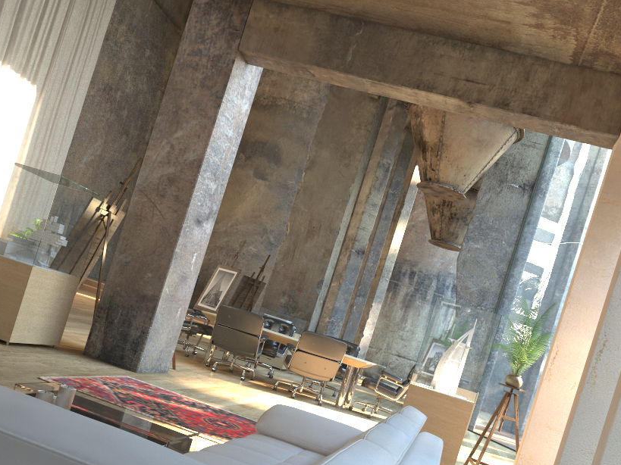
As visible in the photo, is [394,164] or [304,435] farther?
[394,164]

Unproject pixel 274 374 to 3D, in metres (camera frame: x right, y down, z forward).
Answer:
(-0.59, 2.34, 10.84)

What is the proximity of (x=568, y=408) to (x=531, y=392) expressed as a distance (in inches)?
796

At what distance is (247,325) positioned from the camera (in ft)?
27.8

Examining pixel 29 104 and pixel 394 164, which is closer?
pixel 394 164

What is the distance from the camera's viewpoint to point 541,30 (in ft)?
18.9

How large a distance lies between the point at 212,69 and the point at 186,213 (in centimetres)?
145

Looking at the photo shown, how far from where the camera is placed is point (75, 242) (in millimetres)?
53689

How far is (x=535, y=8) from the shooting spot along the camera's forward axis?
549 centimetres

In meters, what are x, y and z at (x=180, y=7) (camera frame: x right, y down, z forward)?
(-4.08, -6.99, 22.36)

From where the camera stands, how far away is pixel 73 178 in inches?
751

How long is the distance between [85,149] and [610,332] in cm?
1767

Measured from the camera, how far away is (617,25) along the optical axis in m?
5.33

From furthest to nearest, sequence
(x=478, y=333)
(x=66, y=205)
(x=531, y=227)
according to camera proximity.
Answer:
(x=478, y=333), (x=66, y=205), (x=531, y=227)

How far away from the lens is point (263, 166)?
69.3 feet

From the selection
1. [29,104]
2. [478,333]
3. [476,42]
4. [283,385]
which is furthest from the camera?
[478,333]

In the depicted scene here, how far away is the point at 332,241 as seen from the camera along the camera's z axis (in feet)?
44.2

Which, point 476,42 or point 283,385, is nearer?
point 476,42

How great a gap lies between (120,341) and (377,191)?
23.4 ft

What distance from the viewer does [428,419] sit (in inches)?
226

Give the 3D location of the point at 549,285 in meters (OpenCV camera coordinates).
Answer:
(15.59, 3.45, 43.04)

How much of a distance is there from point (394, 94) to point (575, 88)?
1.64m

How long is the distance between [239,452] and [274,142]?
62.2ft
